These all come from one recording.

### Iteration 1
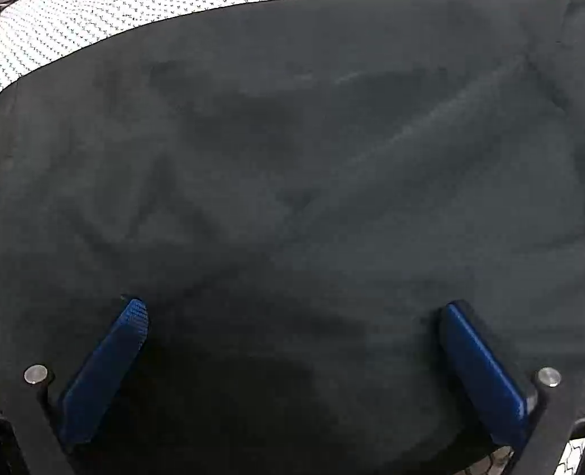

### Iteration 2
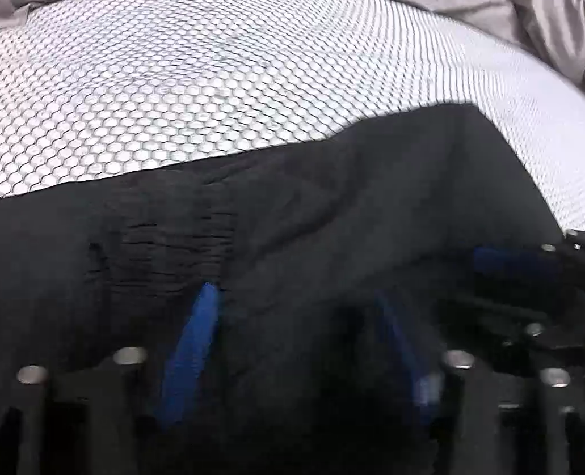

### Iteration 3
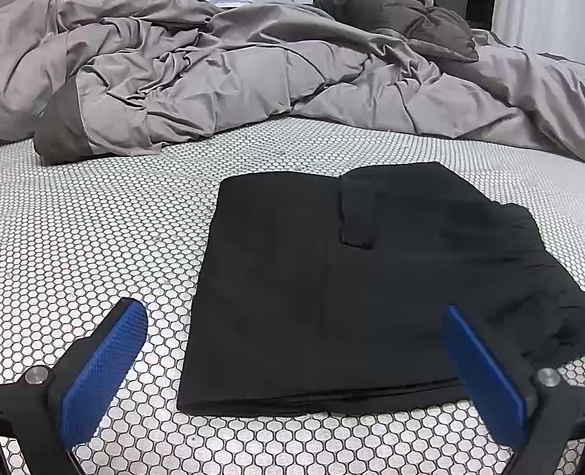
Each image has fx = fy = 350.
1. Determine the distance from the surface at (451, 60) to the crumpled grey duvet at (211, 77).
550 mm
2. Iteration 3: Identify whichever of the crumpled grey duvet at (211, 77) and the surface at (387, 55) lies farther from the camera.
the surface at (387, 55)
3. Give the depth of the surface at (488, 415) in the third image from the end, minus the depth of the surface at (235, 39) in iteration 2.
-188 mm
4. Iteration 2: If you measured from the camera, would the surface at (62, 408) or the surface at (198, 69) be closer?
the surface at (62, 408)
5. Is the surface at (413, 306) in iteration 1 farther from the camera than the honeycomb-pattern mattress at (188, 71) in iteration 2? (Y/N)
N
